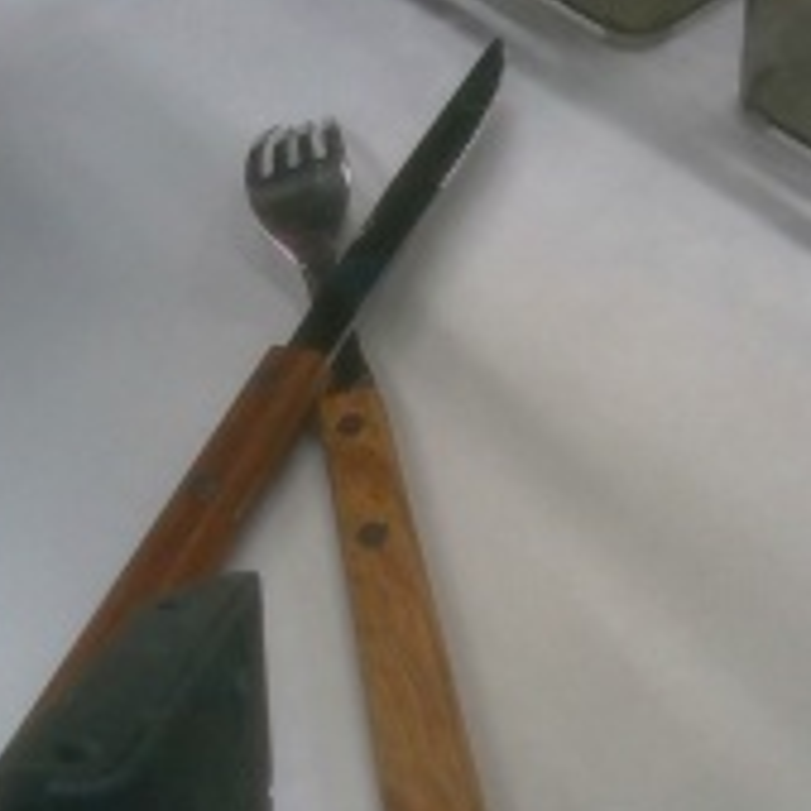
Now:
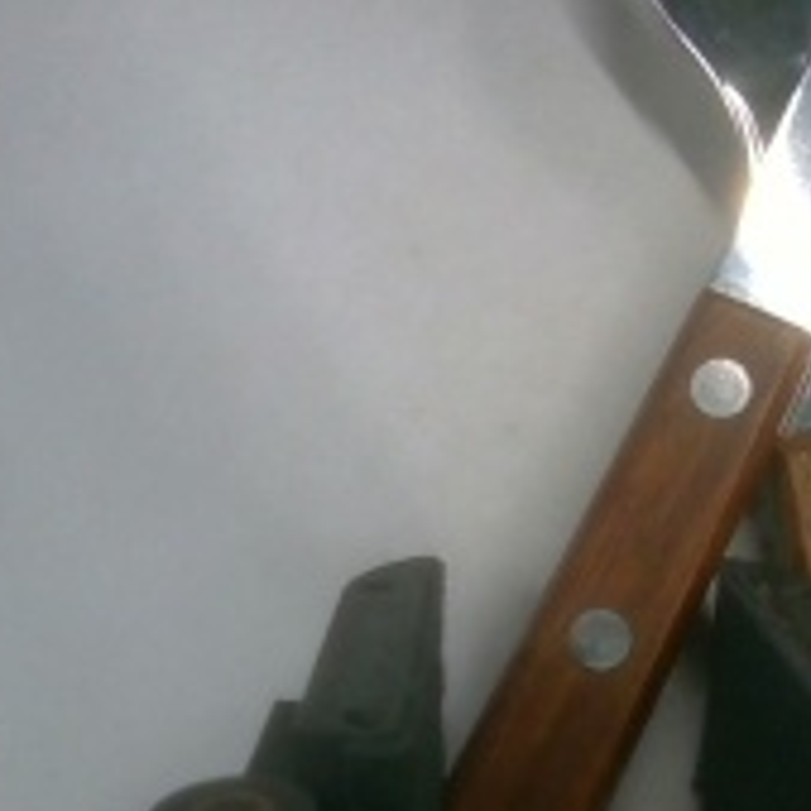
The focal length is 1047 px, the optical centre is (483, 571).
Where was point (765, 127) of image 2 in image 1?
[306, 270]
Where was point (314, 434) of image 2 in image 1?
[96, 447]
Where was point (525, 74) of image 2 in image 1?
[209, 277]
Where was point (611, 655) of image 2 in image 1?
[220, 485]
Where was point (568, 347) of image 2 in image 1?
[228, 389]
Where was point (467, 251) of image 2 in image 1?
[178, 356]
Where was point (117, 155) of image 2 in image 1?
out of view
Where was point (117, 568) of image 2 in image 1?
out of view
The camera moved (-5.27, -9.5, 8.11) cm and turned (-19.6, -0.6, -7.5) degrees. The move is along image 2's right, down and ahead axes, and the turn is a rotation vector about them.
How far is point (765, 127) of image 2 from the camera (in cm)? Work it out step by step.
Same point in image 1: (306, 270)
Lens distortion: small
Without the rotation = (306, 270) rotated by (19.6, 0.6, 7.5) degrees = (360, -204)
Parallax in x = 360 - 765 = -405 px
Pixels from centre = 360 - 483 = -123 px
Depth = (focal length * move right - pixels from centre * move ahead) / parallax = (1047 * (-5.27) - (-123) * 8.11) / (-405) = (-5517.69 - (-997.53)) / (-405) = -4520.16 / (-405) = 11.2 cm
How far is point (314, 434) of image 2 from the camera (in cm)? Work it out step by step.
Same point in image 1: (96, 447)
Lens distortion: small
Without the rotation = (96, 447) rotated by (19.6, 0.6, 7.5) degrees = (111, -3)
Parallax in y = -3 - 434 = -437 px
Pixels from centre = -3 - 571 = -574 px
Depth = (focal length * move down - pixels from centre * move ahead) / parallax = (1047 * (-9.5) - (-574) * 8.11) / (-437) = (-9946.5 - (-4655.14)) / (-437) = -5291.36 / (-437) = 12.1 cm
